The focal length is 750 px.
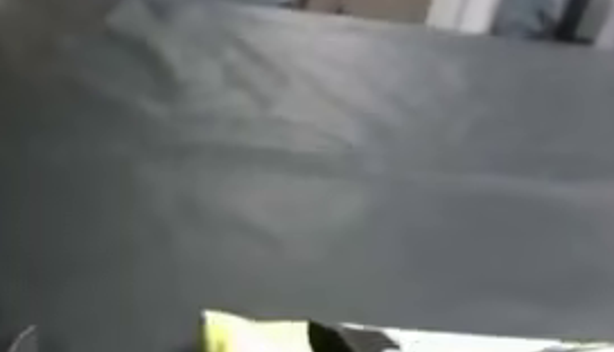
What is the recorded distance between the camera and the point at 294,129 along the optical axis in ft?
1.364

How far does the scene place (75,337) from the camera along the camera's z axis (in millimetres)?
262

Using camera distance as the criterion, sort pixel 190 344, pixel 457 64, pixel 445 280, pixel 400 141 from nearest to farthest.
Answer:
pixel 190 344 < pixel 445 280 < pixel 400 141 < pixel 457 64

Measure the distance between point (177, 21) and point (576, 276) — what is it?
289 millimetres

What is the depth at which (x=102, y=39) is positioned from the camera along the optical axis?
0.457m

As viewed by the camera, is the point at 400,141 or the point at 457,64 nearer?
the point at 400,141

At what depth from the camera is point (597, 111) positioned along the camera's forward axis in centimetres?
51.5

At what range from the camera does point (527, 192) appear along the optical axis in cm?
41.6

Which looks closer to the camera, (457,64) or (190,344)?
(190,344)

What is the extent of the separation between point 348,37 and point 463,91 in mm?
88

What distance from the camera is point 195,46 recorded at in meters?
0.474

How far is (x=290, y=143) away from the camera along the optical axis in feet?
1.325

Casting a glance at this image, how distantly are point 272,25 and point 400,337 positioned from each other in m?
0.283

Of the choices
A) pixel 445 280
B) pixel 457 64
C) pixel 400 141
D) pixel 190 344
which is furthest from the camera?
pixel 457 64

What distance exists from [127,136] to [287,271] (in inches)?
4.62

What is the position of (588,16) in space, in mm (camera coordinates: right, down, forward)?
(973, -568, 2893)

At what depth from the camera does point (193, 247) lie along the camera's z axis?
0.317 m

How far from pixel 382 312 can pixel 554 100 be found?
10.27 inches

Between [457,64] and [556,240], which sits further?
[457,64]

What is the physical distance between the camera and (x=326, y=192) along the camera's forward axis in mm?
374

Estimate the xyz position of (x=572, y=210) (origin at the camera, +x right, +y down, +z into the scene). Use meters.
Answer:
(0.130, 0.017, 0.411)

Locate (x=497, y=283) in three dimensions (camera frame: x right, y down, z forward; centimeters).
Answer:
(8.0, 4.6, 34.8)

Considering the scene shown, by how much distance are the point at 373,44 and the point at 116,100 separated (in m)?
0.205
